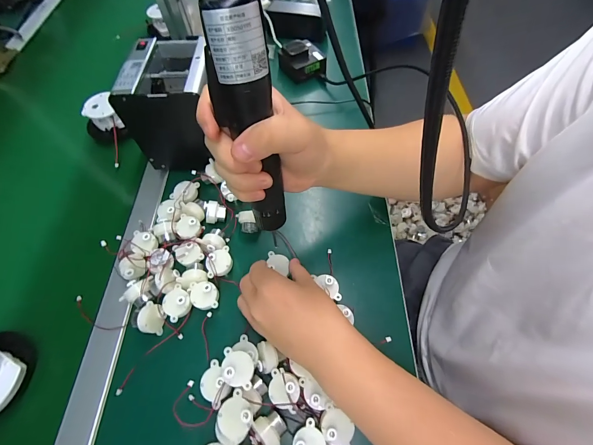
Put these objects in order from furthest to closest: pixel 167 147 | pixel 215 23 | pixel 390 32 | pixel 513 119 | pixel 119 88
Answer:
pixel 390 32 > pixel 167 147 > pixel 119 88 > pixel 513 119 > pixel 215 23

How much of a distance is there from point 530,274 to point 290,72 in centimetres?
50.8

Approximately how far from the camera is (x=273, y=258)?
376 mm

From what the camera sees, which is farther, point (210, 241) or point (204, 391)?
point (210, 241)

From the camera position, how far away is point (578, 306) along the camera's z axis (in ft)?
0.783

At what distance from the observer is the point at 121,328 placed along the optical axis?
361 mm

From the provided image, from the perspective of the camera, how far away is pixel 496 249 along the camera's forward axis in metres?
0.329

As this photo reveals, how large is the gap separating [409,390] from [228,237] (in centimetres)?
28.4

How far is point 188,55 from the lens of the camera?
16.74 inches

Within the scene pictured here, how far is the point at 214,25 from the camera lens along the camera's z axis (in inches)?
6.69

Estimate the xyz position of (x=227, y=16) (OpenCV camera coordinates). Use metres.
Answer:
(-0.039, -0.116, 0.166)

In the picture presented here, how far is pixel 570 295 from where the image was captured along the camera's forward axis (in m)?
0.247

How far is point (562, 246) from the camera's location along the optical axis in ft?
0.848

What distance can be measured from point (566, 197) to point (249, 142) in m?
0.275

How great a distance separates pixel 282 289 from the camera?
11.62 inches

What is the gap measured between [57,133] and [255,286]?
0.860 metres

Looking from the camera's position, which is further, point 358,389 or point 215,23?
point 358,389

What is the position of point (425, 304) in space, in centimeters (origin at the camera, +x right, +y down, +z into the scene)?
(20.4, 13.0, 46.5)

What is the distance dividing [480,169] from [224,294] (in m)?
0.350

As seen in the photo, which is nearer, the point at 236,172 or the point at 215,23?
the point at 215,23

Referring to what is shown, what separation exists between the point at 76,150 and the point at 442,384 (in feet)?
3.413

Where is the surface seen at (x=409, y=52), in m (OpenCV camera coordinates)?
(0.661, -0.992, 1.714)

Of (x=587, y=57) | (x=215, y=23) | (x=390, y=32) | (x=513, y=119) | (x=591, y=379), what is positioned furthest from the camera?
(x=390, y=32)
